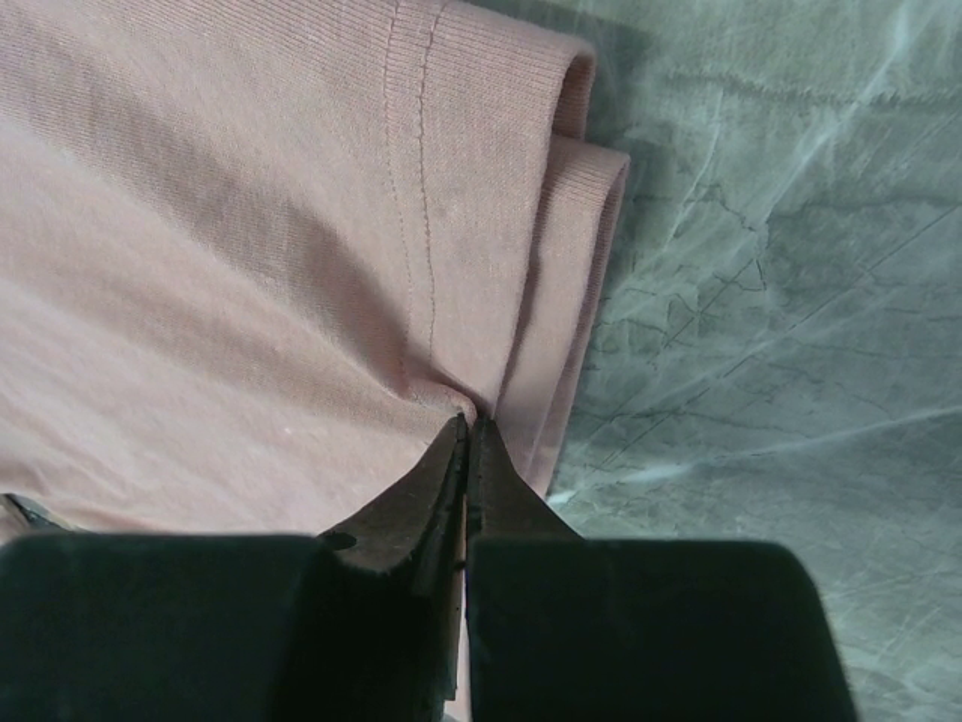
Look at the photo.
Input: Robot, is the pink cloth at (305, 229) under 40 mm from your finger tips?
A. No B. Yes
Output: A.
